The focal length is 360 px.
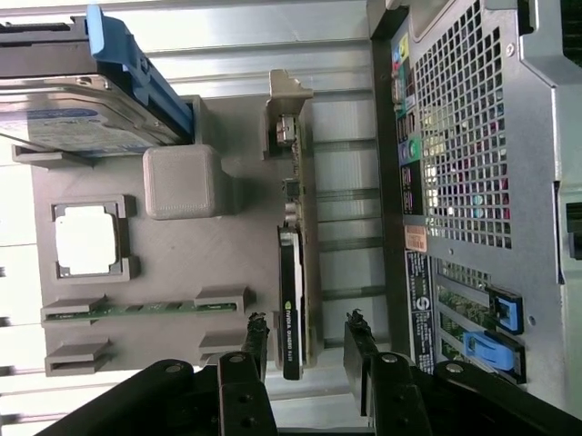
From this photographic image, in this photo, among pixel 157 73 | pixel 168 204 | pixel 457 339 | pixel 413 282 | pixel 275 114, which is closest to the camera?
pixel 168 204

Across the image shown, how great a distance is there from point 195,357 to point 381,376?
0.725 ft

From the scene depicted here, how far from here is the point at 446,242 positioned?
20.6 cm

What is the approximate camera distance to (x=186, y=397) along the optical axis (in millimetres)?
93

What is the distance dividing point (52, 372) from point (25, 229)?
114 millimetres

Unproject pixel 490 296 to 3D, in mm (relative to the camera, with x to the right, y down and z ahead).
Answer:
(91, 34, 162)

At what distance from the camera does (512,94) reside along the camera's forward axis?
0.138 meters

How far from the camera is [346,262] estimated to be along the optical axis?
0.952ft

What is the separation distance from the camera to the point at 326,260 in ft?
0.951

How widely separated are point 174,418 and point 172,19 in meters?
0.289

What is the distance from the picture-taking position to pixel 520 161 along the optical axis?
0.448 feet

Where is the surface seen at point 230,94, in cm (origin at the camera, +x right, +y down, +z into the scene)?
(-4.7, -10.1, 28.2)

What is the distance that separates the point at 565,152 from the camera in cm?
11.9

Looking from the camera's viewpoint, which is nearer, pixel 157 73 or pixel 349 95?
pixel 157 73

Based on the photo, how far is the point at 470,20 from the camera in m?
0.162

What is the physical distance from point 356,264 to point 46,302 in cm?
24.6

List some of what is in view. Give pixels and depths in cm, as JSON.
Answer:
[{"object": "gpu", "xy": [292, 304], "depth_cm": 20.7}]

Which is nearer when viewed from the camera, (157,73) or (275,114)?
(157,73)
